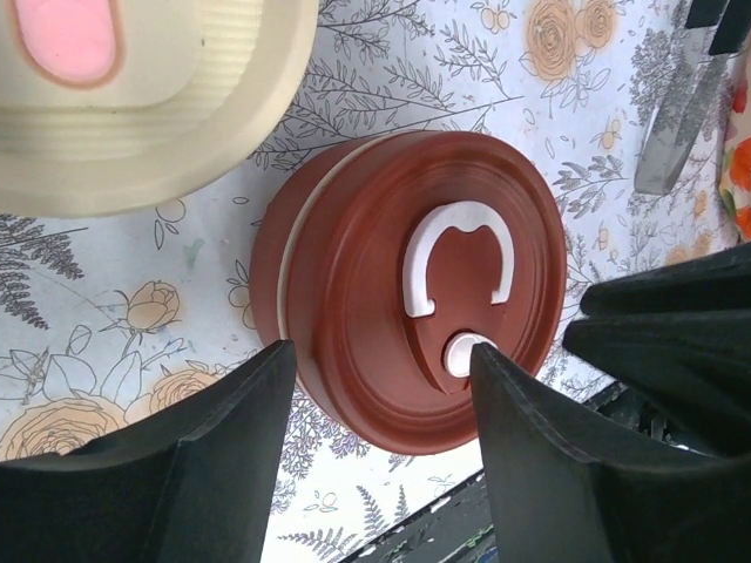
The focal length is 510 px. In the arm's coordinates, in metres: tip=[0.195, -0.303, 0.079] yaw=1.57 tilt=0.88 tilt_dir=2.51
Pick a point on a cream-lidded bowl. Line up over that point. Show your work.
Cream-lidded bowl: pixel (79, 106)
Going straight down, the gripper lands at: (364, 341)
Offset right in the picture ≈ -0.070 m
Offset up in the picture ≈ 0.065 m
Picture right, in the arm's axes = (cos(yaw), sin(yaw)) = (cos(1.57), sin(1.57)) = (0.001, 1.000)
Picture up, in the arm's axes = (-sin(yaw), cos(yaw)) = (-1.000, 0.001)
Move = offset right · picture right + offset up · picture up = -0.070 · (0.001, 1.000) + 0.065 · (-1.000, 0.001) = (-0.065, -0.070) m
Goal = tip + move = (0.195, -0.303) + (-0.065, -0.070) = (0.130, -0.373) m
Length of the move = √((-0.065)² + (-0.070)²) = 0.096 m
Lined up before the move (within 0.02 m)? 0.096 ≥ 0.02, so no
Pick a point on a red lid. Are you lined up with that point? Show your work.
Red lid: pixel (407, 264)
Going straight down, the gripper lands at: (364, 341)
Offset right in the picture ≈ 0.015 m
Offset up in the picture ≈ 0.024 m
Picture right, in the arm's axes = (cos(yaw), sin(yaw)) = (cos(1.57), sin(1.57)) = (0.001, 1.000)
Picture up, in the arm's axes = (-sin(yaw), cos(yaw)) = (-1.000, 0.001)
Move = offset right · picture right + offset up · picture up = 0.015 · (0.001, 1.000) + 0.024 · (-1.000, 0.001) = (-0.024, 0.015) m
Goal = tip + move = (0.195, -0.303) + (-0.024, 0.015) = (0.171, -0.288) m
Length of the move = √((-0.024)² + 0.015²) = 0.028 m
Lined up (within 0.02 m)? 0.028 ≥ 0.02, so no
